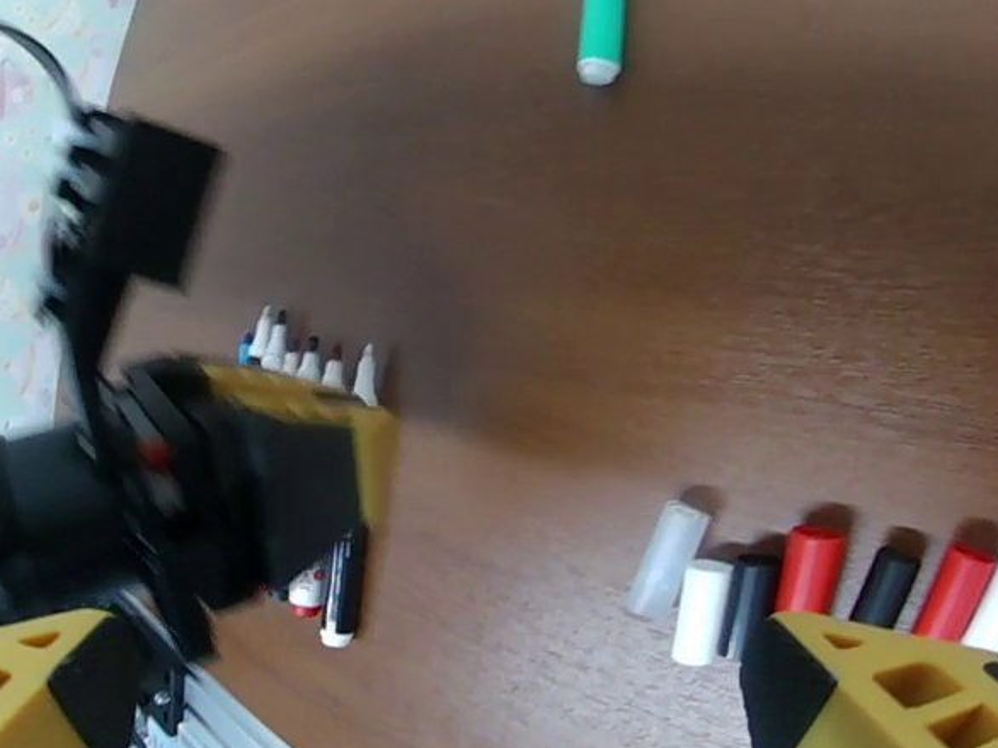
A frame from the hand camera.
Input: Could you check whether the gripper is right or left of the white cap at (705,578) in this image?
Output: left
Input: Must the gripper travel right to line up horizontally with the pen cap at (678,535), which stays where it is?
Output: yes
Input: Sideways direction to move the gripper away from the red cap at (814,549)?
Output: left
